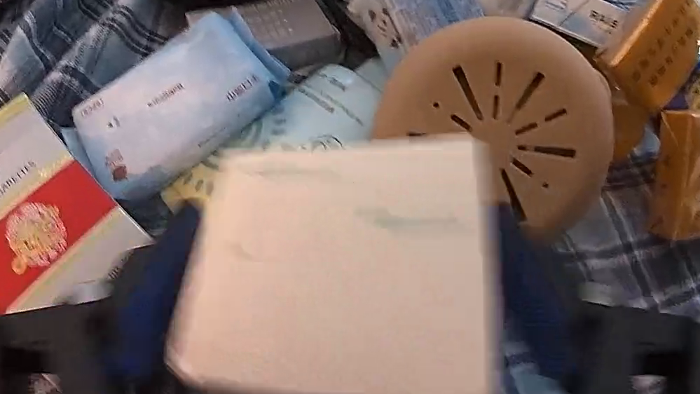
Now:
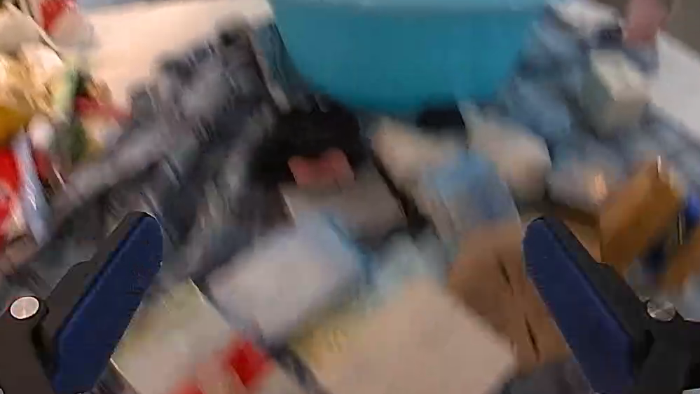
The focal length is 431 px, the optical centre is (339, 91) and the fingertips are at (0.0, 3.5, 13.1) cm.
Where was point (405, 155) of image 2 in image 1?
out of view
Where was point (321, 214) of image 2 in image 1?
[219, 17]
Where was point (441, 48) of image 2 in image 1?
out of view
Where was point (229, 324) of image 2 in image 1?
[71, 154]
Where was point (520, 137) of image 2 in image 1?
out of view
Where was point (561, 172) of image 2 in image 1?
[546, 4]
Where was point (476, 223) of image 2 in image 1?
[429, 29]
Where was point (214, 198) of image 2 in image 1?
[102, 18]
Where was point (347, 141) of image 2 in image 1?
out of view
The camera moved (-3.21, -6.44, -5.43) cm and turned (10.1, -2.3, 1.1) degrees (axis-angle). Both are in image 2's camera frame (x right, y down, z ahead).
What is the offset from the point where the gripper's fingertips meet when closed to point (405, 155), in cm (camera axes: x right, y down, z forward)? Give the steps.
In image 1: out of view, so can't triangulate
Depth by eye ≈ 23.2 cm
Right of the camera = (x − centre x) × depth / focal length = (405 − 339) × 23.2 / 431 = 3.6 cm
Down from the camera = (y − centre y) × depth / focal length = (155 − 91) × 23.2 / 431 = 3.4 cm
Offset = (right, down, depth) − fingertips = (3.6, 3.4, 23.2) − (0.0, 3.5, 13.1) = (3.6, -0.1, 10.1) cm
Would closing now pinch that exact spot? no
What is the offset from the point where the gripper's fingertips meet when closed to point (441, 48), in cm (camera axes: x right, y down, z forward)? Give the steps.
In image 1: out of view, so can't triangulate
Depth by eye ≈ 27.7 cm
Right of the camera ≈ 6.7 cm
Down from the camera ≈ -2.9 cm
Offset = (right, down, depth) − fingertips = (6.7, -2.9, 27.7) − (0.0, 3.5, 13.1) = (6.7, -6.4, 14.6) cm
Would closing now pinch that exact spot? no
